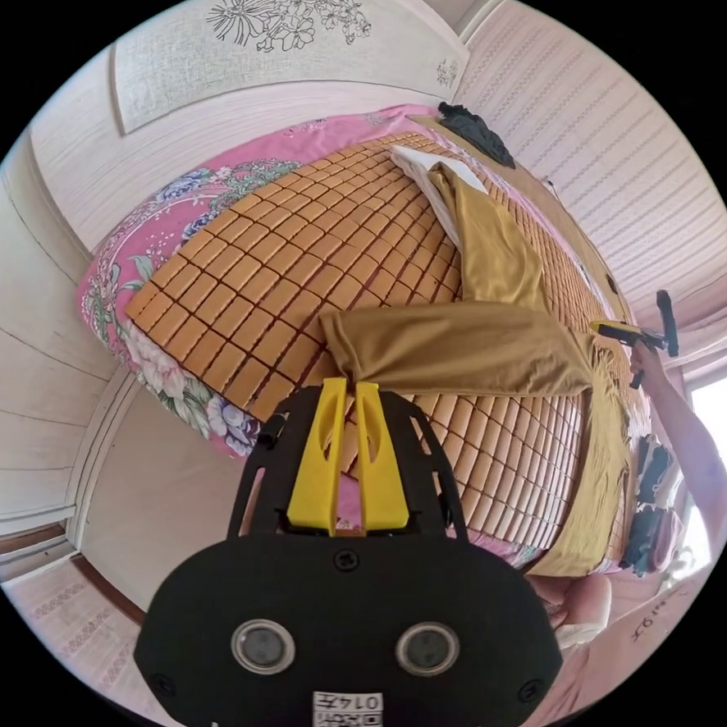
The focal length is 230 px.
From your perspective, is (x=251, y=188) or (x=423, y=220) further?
(x=423, y=220)

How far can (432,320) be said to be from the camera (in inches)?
8.51

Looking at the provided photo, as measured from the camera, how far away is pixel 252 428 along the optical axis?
15.8 centimetres

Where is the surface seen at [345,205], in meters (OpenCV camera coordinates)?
(-0.021, -0.193, 0.245)

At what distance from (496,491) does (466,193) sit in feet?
1.305

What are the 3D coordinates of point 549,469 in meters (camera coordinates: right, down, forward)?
(0.251, 0.137, 0.228)

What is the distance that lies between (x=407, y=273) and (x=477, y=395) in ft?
0.487

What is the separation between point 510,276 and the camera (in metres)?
0.274

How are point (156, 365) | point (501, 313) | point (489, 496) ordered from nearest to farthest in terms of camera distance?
1. point (156, 365)
2. point (489, 496)
3. point (501, 313)

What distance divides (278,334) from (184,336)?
0.264 feet

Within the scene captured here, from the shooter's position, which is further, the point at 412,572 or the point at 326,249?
the point at 326,249

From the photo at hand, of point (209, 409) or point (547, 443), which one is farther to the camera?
point (547, 443)

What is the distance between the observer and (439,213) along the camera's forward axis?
0.937ft

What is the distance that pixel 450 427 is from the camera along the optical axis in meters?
0.201

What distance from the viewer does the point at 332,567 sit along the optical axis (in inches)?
1.60

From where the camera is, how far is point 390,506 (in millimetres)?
61

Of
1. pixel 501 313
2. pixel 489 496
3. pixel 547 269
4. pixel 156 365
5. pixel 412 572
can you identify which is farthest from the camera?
pixel 547 269

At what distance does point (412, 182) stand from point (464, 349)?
0.985 feet

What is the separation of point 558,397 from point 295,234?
0.406 m

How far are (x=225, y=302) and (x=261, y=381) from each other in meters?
0.077

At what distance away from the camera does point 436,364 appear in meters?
0.205

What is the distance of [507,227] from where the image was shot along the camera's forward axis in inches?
12.75

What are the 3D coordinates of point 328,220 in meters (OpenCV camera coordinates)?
(-0.038, -0.160, 0.229)
